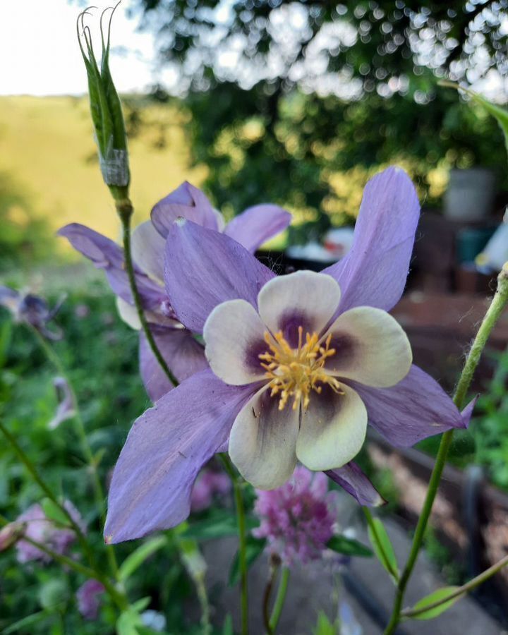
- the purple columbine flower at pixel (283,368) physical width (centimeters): 8.1
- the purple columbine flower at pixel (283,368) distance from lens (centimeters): 14.3
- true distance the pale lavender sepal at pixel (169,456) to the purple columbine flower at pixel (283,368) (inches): 1.1
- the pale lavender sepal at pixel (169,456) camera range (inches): 5.3
